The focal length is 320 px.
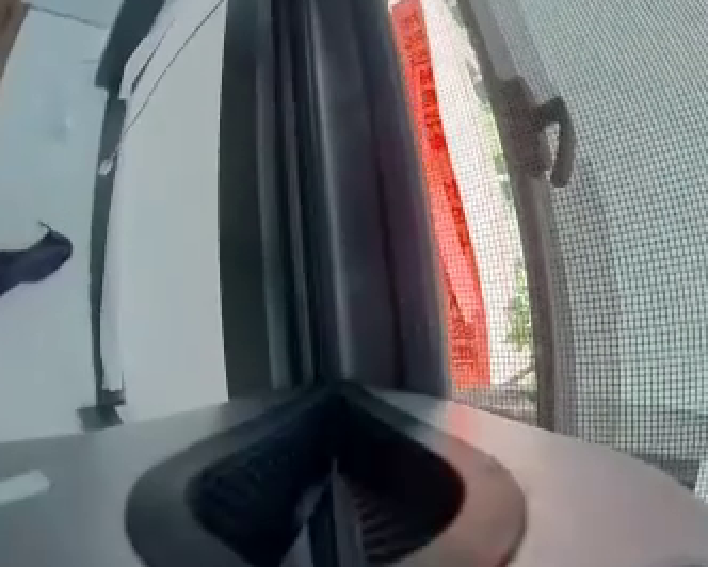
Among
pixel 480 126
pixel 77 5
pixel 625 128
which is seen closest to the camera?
pixel 625 128

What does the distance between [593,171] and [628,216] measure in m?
0.06

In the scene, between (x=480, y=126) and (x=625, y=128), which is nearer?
(x=625, y=128)

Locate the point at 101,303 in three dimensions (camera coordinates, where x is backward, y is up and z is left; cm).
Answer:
(-68.0, -7.2, 62.6)

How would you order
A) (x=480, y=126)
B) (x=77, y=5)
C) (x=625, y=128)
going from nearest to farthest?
(x=625, y=128)
(x=480, y=126)
(x=77, y=5)

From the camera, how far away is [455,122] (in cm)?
36.2

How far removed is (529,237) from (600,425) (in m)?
0.22

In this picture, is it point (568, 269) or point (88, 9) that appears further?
point (88, 9)

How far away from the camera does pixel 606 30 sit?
0.759 ft

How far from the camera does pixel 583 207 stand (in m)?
0.30

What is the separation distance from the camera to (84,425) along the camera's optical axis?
576 millimetres

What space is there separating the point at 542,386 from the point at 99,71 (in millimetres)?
1158

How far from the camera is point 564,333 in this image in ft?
1.04

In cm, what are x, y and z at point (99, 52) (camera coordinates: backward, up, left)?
(-61.6, 64.0, 74.0)

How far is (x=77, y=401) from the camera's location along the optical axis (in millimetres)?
620

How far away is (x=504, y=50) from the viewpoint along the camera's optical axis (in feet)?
1.05

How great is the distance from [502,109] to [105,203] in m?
0.90

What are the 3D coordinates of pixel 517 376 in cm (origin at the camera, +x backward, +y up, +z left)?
(-34.9, -10.9, -18.4)

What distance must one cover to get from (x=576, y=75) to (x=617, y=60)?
4.9cm

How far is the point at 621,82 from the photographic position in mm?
238

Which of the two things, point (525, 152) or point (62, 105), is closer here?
point (525, 152)

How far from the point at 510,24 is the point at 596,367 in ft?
1.38

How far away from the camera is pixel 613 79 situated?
0.24 m
